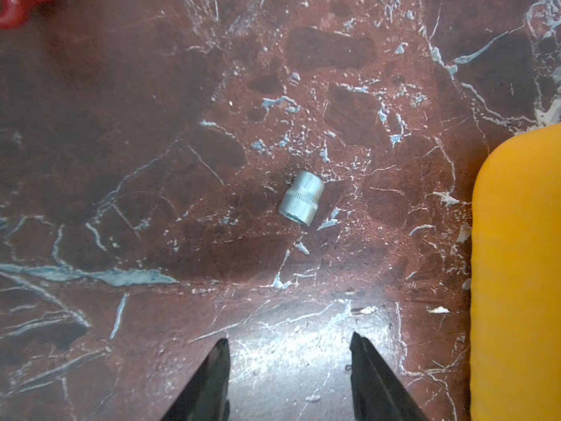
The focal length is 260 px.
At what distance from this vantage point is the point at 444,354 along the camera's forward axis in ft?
0.546

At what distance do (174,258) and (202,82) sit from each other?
0.277ft

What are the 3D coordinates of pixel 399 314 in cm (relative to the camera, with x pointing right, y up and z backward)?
(7.4, -6.0, -15.9)

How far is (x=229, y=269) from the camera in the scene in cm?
14.0

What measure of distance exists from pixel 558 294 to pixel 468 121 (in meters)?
0.101

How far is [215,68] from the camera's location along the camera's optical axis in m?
0.132

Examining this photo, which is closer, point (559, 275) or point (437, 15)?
point (559, 275)

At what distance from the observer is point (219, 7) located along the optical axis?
13.1 centimetres

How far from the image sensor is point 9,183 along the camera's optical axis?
0.122m

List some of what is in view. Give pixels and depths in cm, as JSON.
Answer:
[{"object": "short knurled silver socket", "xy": [300, 204], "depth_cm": 12.8}]

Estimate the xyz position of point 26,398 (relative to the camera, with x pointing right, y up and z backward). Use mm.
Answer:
(-118, -82, -129)

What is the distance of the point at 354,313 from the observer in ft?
0.505

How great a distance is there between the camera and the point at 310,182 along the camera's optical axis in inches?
5.10

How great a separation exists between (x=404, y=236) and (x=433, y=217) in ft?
0.076

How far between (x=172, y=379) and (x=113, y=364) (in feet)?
0.096

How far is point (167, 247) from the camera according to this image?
0.134m

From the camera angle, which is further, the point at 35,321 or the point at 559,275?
the point at 35,321

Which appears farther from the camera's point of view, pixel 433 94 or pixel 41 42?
pixel 433 94
